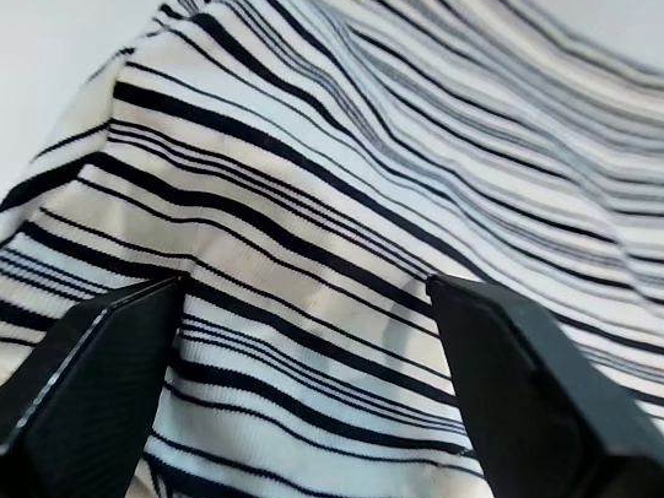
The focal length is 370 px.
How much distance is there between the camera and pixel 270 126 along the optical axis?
108 millimetres

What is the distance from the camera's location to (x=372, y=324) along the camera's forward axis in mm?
106

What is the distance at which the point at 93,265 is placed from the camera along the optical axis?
0.291 feet

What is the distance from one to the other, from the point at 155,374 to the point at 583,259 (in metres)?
0.159

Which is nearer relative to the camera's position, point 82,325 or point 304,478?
point 82,325

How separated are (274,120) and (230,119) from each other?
0.013 meters

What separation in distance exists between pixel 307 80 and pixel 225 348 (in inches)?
3.40

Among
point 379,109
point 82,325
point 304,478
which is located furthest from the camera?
point 379,109

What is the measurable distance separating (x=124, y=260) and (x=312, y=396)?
6.0 cm

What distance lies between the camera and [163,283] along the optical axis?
0.083 m

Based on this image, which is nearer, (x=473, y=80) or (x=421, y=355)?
(x=421, y=355)

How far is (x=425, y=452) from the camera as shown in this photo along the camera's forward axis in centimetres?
10.3

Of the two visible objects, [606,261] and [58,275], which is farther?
[606,261]

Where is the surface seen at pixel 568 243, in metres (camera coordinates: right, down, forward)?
(0.093, -0.002, 0.154)

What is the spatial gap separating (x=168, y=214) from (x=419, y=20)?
143 millimetres

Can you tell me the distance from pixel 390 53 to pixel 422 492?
0.158 m

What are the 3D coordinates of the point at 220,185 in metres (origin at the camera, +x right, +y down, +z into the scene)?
(-0.031, -0.017, 0.102)

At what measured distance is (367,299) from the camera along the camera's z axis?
0.107 m

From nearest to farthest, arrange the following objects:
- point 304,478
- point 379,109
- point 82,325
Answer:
point 82,325
point 304,478
point 379,109

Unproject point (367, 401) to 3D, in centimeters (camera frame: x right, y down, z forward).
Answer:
(1.0, 4.2, 10.1)

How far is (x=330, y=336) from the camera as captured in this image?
0.335 ft

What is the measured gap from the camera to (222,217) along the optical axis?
0.334 feet

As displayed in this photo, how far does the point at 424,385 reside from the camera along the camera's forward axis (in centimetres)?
10.4
